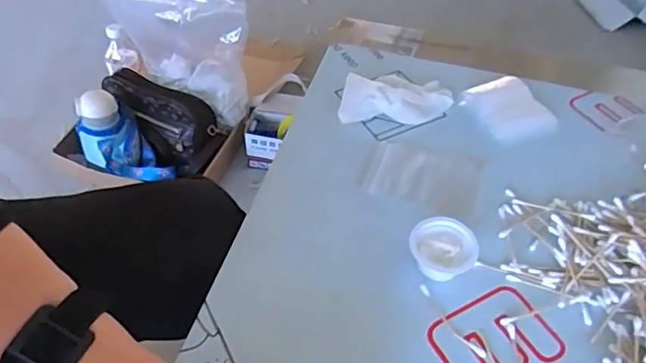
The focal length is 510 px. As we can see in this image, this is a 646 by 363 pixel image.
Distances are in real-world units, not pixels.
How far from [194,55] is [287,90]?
22.0 centimetres

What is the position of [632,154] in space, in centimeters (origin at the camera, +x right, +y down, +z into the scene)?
(30.9, -2.7, 51.5)

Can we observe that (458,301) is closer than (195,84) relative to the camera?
Yes

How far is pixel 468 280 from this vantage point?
0.430 metres

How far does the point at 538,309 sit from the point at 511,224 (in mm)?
84

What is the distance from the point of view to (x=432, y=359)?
1.266 ft

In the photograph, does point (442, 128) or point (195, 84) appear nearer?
point (442, 128)

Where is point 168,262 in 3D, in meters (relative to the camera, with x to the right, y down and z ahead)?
(-0.145, 0.076, 0.482)

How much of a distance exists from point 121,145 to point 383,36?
0.570m

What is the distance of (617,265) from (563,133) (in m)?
0.174

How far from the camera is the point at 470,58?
63.9cm

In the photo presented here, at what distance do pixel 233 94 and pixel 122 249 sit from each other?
0.642m

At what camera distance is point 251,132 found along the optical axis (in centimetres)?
105.9

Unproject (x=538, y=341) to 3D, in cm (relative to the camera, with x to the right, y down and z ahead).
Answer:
(16.5, 12.3, 39.5)

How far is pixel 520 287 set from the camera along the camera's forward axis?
1.396ft

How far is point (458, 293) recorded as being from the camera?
0.422 m

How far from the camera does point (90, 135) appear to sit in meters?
0.958

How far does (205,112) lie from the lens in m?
1.031

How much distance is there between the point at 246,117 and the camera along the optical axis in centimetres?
108.6

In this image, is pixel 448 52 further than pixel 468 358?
Yes

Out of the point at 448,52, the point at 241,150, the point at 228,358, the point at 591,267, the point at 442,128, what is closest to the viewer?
the point at 228,358

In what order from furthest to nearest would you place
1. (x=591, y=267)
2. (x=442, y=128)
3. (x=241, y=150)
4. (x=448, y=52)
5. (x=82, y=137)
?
(x=241, y=150) → (x=82, y=137) → (x=448, y=52) → (x=442, y=128) → (x=591, y=267)

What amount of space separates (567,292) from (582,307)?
15mm
